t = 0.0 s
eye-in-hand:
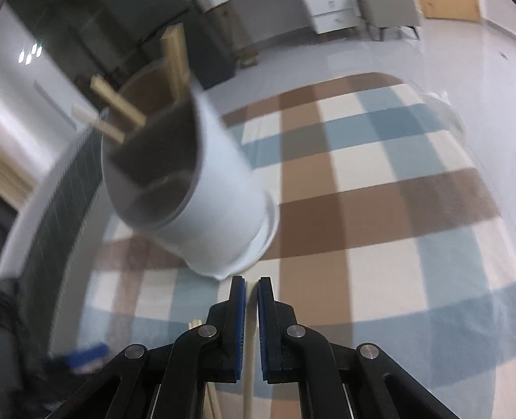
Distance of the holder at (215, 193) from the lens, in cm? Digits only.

15.9

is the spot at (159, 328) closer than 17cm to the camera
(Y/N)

N

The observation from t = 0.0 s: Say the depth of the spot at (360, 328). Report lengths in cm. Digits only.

15.4

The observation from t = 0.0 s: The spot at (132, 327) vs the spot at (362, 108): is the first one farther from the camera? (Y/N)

N

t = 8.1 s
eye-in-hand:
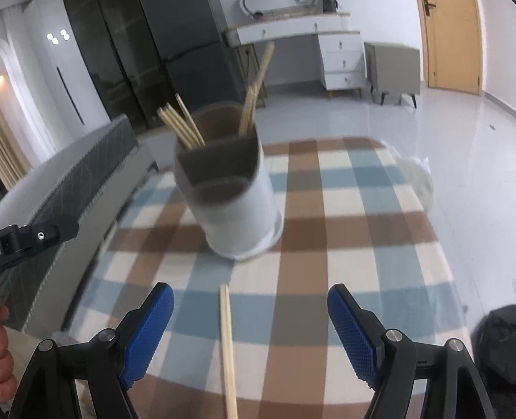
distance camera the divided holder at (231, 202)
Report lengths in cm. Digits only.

25.1

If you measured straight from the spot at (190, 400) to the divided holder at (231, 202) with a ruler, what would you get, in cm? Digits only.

22.9

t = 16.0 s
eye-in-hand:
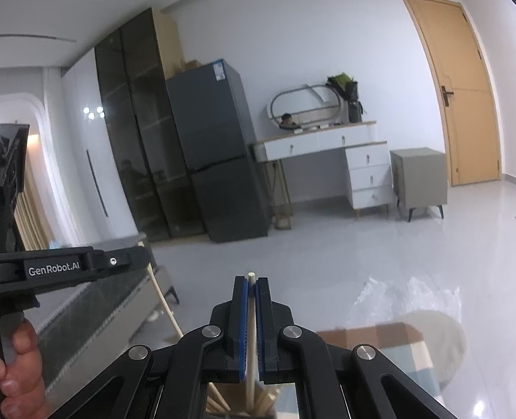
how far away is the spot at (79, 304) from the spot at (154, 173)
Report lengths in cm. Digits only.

151.0

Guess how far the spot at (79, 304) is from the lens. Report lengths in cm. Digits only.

64.0

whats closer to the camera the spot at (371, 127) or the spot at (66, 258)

spot at (66, 258)

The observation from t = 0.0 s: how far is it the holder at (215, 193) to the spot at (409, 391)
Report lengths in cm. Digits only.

15.1

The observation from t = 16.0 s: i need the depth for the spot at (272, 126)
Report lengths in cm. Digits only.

207.2

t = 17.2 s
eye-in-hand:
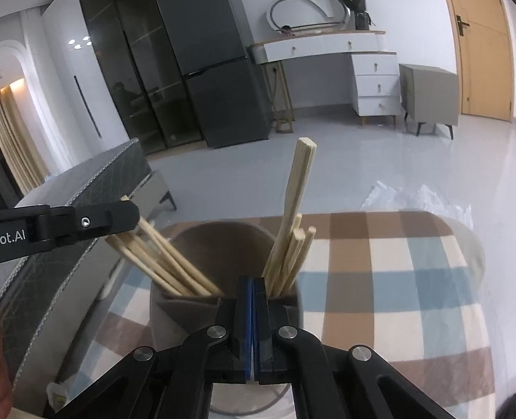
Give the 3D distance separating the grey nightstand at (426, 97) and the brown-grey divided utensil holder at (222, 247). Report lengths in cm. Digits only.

166.2

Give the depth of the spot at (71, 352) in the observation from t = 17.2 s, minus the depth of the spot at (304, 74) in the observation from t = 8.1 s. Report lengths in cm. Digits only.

-148.8

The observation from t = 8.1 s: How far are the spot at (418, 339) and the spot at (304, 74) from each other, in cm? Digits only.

235.2

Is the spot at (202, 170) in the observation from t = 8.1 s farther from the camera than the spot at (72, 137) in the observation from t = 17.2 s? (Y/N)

N

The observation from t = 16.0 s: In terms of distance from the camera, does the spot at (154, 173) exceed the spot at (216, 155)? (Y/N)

Y

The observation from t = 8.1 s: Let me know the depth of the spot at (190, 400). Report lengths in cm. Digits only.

18.9

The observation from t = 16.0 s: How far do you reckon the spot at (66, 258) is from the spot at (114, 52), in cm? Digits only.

256.9

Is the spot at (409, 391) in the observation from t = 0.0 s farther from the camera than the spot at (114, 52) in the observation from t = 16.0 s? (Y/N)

N

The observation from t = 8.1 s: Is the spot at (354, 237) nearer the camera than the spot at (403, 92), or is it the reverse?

spot at (354, 237)

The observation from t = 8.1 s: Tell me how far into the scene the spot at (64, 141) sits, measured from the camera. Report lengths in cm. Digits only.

196.4

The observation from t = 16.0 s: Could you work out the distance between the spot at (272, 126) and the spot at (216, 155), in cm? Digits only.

67.0

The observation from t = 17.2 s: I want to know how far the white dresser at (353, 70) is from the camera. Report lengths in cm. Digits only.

132.8

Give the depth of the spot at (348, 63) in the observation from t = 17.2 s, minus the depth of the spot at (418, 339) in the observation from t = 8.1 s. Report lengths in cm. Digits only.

129.1

